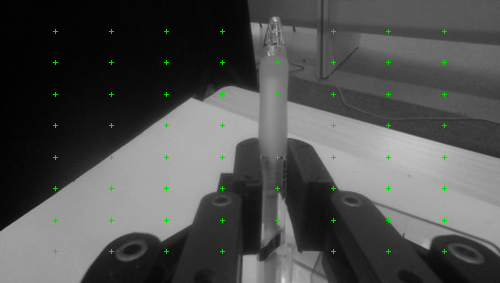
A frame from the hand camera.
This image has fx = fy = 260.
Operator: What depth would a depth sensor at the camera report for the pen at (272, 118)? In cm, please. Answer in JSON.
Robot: {"value_cm": 8.4}
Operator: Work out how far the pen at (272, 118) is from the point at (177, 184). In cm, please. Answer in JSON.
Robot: {"value_cm": 29.3}
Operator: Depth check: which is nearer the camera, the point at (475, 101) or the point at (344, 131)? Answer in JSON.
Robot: {"value": "point at (344, 131)"}
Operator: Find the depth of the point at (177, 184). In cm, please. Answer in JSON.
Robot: {"value_cm": 34.9}
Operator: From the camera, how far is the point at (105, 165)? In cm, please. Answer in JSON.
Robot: {"value_cm": 40.3}
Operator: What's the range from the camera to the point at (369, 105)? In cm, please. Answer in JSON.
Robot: {"value_cm": 149.6}
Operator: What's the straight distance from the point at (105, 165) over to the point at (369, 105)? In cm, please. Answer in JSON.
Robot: {"value_cm": 145.6}
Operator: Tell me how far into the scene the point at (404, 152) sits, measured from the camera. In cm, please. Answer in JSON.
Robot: {"value_cm": 35.3}
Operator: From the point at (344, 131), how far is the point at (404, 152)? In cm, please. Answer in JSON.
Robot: {"value_cm": 8.9}
